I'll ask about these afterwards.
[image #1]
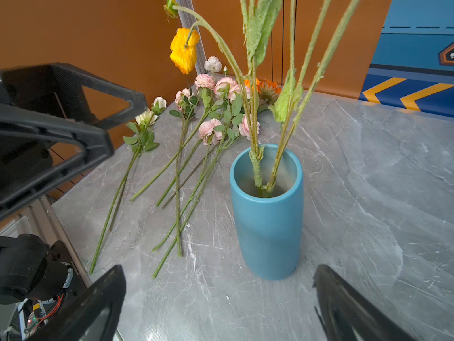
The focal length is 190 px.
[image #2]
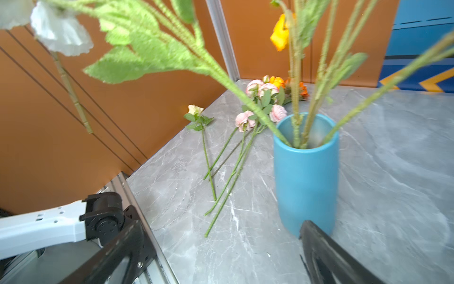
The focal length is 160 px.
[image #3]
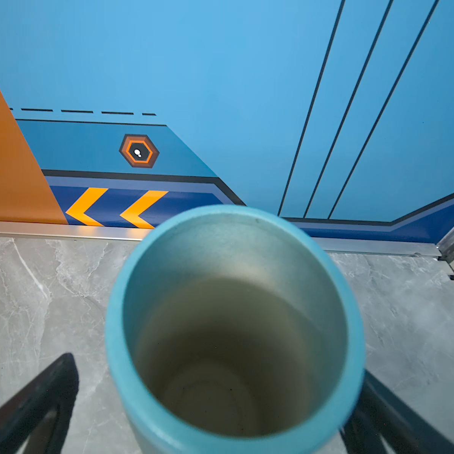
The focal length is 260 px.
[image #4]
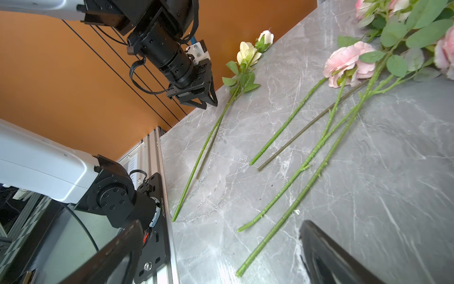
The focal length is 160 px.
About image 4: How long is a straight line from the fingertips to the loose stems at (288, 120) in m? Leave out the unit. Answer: 0.257
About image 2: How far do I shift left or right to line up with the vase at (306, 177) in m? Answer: right by 0.104
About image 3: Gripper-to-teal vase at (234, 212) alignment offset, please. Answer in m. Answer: right by 0.012, then up by 0.050
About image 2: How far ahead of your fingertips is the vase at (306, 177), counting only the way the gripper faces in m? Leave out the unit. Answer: 0.089
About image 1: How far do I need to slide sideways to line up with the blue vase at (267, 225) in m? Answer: right by 0.050
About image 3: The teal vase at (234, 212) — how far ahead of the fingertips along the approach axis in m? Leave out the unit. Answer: 0.018
